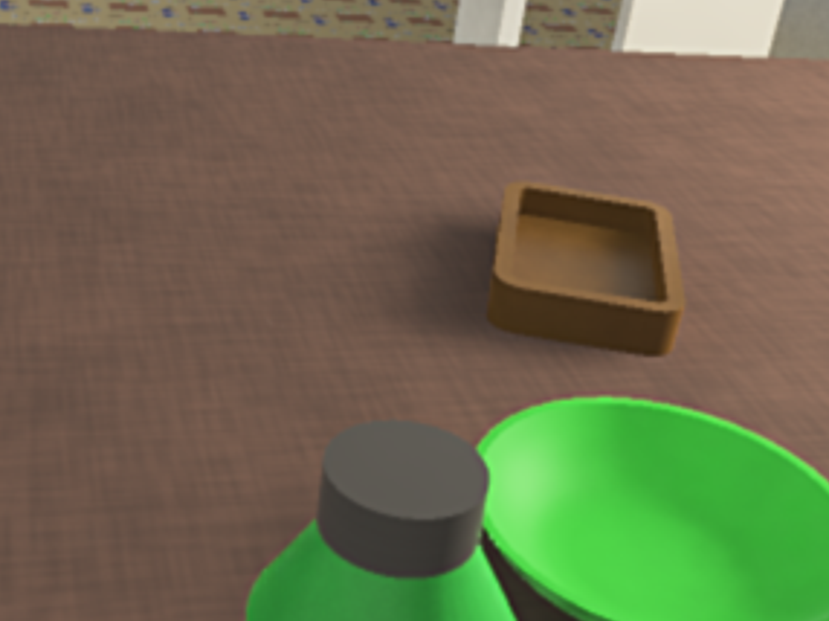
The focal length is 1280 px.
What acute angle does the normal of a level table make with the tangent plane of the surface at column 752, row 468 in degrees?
~39 degrees
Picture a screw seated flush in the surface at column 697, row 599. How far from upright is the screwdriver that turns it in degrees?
~0 degrees
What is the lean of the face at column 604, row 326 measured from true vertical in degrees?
~0 degrees
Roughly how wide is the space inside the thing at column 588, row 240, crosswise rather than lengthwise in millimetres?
~64 millimetres
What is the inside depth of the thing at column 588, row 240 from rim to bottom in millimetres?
~14 millimetres
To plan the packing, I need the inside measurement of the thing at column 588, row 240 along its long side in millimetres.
~101 millimetres
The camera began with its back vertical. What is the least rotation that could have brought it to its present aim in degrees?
~27 degrees
